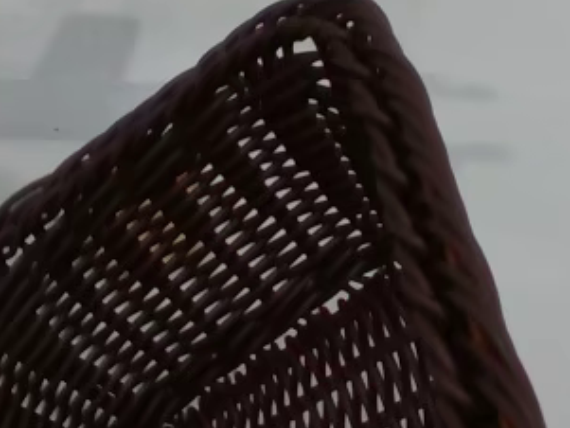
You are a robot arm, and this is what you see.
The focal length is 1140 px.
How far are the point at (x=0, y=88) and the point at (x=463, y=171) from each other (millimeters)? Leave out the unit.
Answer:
261
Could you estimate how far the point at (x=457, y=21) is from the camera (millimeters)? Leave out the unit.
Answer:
738
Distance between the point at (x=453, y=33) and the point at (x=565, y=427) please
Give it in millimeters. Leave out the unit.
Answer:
321
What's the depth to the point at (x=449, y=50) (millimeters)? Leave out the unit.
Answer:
707
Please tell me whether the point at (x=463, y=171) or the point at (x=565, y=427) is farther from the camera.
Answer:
point at (x=463, y=171)
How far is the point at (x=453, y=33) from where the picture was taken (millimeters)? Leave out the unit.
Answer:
726
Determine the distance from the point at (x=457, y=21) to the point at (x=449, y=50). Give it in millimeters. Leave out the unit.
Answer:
39
